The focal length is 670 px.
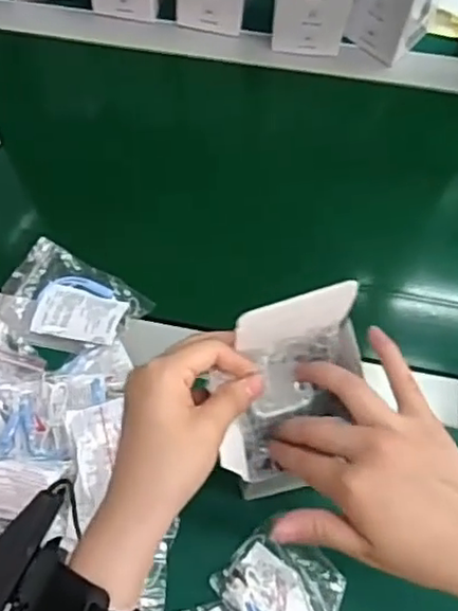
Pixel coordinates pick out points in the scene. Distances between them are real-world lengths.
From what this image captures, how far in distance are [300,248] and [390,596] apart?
0.442 m

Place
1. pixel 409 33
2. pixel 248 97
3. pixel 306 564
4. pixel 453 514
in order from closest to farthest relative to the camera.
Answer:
pixel 453 514
pixel 306 564
pixel 409 33
pixel 248 97

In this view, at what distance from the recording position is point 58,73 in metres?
0.926

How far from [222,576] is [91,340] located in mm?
213

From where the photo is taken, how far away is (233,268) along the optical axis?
871 millimetres

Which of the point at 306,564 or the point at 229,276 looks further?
the point at 229,276

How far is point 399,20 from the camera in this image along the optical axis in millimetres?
653

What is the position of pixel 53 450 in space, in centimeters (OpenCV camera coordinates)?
(-14.5, 11.9, 55.7)

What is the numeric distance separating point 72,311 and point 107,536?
0.290 metres

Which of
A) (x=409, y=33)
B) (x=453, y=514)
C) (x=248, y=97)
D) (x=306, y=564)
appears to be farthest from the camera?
(x=248, y=97)

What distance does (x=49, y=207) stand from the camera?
0.836 metres

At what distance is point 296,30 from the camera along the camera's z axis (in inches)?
26.84

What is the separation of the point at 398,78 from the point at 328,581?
1.635ft

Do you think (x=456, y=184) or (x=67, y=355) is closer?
(x=67, y=355)

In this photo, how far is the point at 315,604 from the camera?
21.02 inches

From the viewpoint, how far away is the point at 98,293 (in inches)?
24.27

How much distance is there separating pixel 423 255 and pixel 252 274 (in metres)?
0.265

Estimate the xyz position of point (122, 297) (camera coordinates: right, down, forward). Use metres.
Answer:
(-0.098, -0.008, 0.612)

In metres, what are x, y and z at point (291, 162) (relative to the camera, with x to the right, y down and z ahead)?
(0.076, -0.176, 0.823)

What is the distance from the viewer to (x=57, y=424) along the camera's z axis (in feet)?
1.839

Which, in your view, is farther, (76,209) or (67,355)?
(76,209)

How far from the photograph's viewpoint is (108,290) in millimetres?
619

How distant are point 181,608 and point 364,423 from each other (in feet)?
0.804
